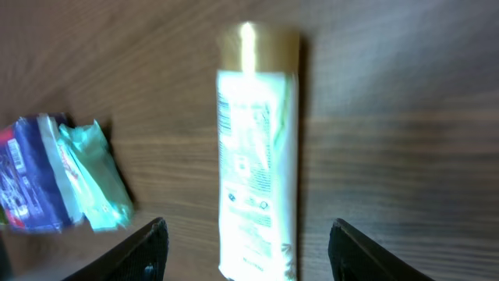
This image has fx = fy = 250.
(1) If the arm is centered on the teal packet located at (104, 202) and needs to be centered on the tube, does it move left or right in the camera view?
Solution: Right
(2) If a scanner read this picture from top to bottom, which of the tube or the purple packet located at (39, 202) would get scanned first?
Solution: The tube
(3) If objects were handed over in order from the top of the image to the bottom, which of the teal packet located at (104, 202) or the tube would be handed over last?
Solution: The teal packet
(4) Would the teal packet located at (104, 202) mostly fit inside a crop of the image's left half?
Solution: Yes
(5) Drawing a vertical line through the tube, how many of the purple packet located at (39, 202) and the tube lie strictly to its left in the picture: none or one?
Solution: One
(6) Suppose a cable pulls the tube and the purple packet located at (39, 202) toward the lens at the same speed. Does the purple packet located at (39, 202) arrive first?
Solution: No
